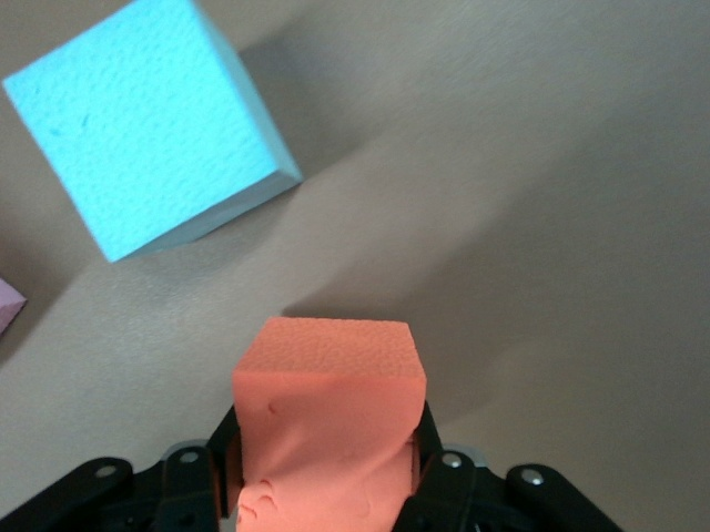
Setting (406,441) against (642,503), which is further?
(642,503)

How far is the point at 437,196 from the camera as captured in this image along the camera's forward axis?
0.185 m

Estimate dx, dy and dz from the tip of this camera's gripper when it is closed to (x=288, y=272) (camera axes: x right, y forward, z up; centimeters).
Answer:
(-2.0, 2.7, 6.2)

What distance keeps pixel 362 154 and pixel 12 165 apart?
0.152 m

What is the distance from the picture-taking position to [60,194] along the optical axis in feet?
0.614

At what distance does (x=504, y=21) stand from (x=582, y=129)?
0.055 metres

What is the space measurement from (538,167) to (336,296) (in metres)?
0.103

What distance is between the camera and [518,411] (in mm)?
200

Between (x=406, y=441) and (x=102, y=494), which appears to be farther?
(x=406, y=441)

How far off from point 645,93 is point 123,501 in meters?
0.231

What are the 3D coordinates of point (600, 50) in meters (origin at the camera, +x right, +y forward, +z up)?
(0.100, 0.175, 0.091)

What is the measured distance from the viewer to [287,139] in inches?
7.16

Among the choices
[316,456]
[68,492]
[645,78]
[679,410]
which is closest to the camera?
[68,492]

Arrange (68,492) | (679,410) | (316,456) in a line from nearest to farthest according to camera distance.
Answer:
(68,492) < (316,456) < (679,410)

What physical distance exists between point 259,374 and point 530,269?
0.126m

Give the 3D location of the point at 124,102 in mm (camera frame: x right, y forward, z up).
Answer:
(-67, 121, 48)

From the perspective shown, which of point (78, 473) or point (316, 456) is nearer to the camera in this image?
point (78, 473)

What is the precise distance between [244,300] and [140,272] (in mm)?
48

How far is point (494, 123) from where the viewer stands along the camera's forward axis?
18.0cm

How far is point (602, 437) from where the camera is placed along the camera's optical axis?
20.2 cm

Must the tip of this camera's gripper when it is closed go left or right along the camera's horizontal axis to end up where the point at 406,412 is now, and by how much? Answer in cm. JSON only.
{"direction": "right", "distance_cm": 2.5}

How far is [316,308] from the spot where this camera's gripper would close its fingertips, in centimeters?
5.4

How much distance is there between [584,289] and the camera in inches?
7.50

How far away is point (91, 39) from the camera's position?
119mm

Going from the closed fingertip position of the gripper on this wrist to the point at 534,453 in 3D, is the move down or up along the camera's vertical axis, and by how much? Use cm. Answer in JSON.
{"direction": "down", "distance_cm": 2.5}

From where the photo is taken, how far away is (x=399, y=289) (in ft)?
0.629

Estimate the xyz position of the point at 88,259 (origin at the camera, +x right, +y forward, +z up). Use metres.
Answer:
(-0.121, 0.191, 0.005)
